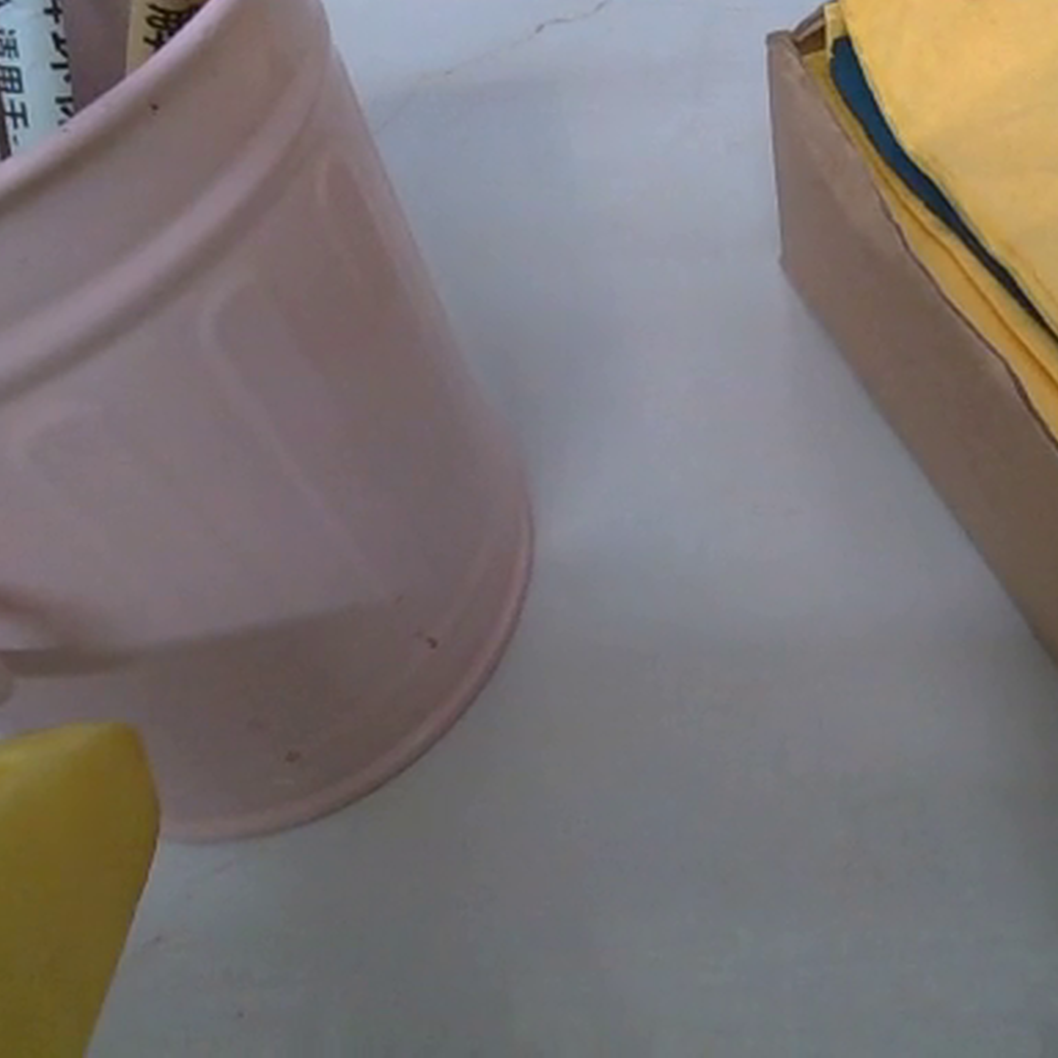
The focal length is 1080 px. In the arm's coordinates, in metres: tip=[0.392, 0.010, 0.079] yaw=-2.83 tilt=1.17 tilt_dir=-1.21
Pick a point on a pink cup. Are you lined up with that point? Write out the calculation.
Pink cup: at (155, 454)
Spot straight below the gripper: (743, 965)
Error right in the picture ~ -0.053 m
Error up in the picture ~ 0.031 m
Picture right, in the arm's axes = (cos(yaw), sin(yaw)) = (cos(-2.83), sin(-2.83)) = (-0.952, -0.307)
Picture up, in the arm's axes = (-sin(yaw), cos(yaw)) = (0.307, -0.952)
Move = error right * picture right + error up * picture up = -0.053 * (-0.952, -0.307) + 0.031 * (0.307, -0.952) = (0.060, -0.013) m
Goal = tip + move = (0.392, 0.010) + (0.060, -0.013) = (0.452, -0.003) m
Distance to move = sqrt(0.060**2 + (-0.013)**2) = 0.061 m
Lined up (within 0.02 m)? 0.061 >= 0.02, so no
